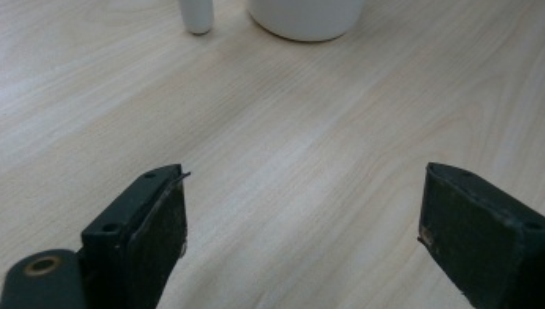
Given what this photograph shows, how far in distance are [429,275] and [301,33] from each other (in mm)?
138

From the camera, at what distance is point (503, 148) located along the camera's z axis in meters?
0.162

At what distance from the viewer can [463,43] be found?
0.679ft

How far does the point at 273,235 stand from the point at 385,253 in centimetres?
4.3

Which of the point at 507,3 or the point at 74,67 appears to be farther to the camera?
the point at 507,3

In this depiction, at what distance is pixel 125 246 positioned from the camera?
6.2cm

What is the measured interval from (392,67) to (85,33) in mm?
172

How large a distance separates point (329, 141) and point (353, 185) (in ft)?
0.080

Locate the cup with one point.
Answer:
(309, 0)

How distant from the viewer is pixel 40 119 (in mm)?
156

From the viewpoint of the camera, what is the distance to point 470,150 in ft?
0.527

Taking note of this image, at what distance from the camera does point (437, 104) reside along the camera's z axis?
17.6 cm

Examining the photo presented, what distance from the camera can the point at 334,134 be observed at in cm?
16.1

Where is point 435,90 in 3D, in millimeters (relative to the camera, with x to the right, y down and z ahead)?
(87, -34, 182)

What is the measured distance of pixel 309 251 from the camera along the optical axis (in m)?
0.129

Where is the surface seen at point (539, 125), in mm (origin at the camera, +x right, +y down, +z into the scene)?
(137, -15, 172)

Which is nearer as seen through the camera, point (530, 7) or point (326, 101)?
point (326, 101)

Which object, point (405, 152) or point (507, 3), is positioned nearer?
point (405, 152)
